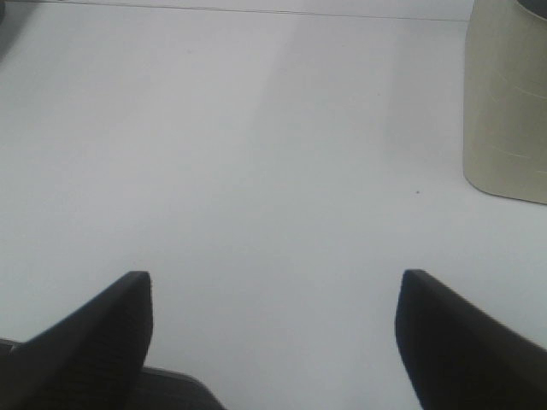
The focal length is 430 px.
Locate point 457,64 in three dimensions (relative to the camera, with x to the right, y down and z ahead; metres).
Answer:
(0.255, -0.174, 0.597)

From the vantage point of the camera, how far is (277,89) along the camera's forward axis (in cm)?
57.6

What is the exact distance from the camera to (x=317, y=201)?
45.5 centimetres

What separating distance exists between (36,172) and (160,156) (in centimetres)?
13.9

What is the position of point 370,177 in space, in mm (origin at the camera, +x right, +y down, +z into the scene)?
(107, -15, 474)

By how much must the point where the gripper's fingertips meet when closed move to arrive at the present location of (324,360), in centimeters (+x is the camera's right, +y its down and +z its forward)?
(4.1, 10.9, 23.2)

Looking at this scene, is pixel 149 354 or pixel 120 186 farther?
pixel 120 186

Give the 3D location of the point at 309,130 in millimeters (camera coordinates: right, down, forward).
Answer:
(44, -74, 524)

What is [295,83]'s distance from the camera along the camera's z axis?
582 millimetres

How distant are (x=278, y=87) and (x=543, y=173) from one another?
325 millimetres

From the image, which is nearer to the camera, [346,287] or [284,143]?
[346,287]

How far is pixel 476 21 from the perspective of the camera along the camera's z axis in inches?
21.06

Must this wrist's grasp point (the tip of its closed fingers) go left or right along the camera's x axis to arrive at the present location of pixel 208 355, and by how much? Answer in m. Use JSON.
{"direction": "left", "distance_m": 0.054}

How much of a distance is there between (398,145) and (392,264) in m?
0.160

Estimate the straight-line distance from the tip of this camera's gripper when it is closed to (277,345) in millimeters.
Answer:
260

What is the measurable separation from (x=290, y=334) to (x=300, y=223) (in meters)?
0.115

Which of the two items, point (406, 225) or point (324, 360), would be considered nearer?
point (324, 360)

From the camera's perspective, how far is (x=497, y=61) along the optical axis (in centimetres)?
36.0

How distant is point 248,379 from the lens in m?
0.345

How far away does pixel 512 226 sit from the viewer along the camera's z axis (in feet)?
1.404

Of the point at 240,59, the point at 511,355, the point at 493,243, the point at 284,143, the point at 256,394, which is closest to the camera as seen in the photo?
the point at 511,355

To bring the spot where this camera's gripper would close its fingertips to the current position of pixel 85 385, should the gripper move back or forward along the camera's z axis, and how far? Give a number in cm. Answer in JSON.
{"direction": "back", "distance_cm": 4.0}

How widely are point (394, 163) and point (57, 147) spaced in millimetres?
398

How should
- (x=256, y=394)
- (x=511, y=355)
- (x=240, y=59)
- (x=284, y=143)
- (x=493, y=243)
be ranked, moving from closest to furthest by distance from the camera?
(x=511, y=355)
(x=256, y=394)
(x=493, y=243)
(x=284, y=143)
(x=240, y=59)

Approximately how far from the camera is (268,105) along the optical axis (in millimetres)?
556

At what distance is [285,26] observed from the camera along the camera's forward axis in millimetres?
672

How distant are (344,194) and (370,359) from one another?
172mm
